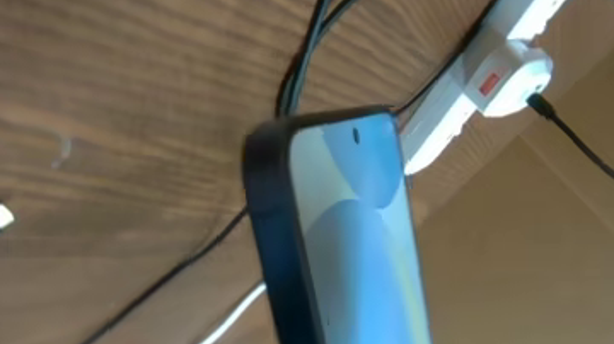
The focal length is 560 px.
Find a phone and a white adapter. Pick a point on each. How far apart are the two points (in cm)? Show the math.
Phone: pixel (324, 188), depth ≈ 9.2 cm
White adapter: pixel (500, 72), depth ≈ 38.8 cm
Offset in the image plane ≈ 16.7 cm
Depth offset = 38.8 − 9.2 = 29.6 cm
Total distance = √(offset in the image plane² + depth offset²) = √(16.7² + 29.6²) = 34.0 cm
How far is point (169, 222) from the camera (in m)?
0.337
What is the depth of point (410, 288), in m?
0.140
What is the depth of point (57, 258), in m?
0.286
